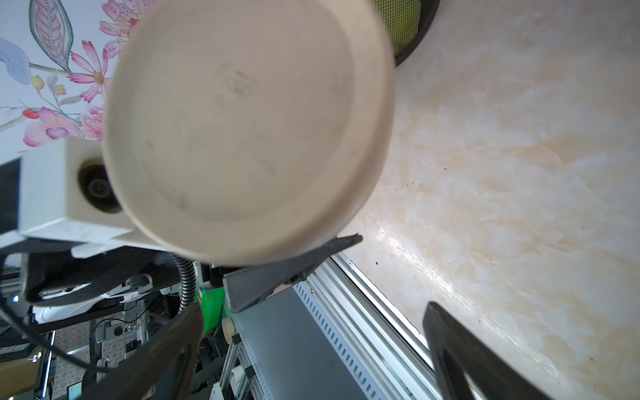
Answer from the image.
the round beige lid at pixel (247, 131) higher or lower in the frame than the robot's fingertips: Higher.
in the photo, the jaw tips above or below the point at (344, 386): Above.
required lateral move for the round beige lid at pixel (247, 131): Left.
